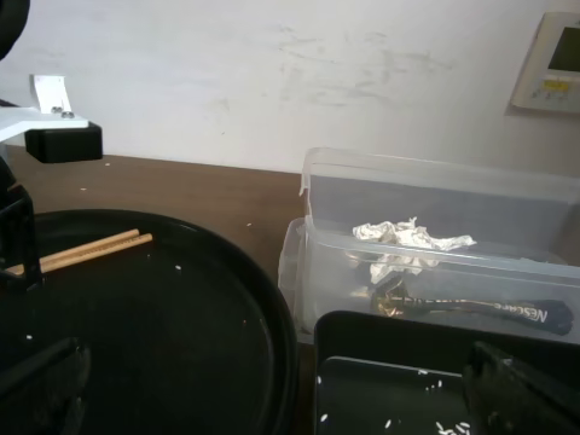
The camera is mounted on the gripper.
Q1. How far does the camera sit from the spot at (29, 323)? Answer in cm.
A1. 30.4 cm.

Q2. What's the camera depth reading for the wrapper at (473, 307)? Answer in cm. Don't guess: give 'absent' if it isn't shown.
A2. 30.6 cm.

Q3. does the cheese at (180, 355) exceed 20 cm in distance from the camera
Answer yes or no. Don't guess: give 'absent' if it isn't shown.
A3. absent

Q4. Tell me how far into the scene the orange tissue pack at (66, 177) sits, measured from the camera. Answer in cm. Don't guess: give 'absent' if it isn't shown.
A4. absent

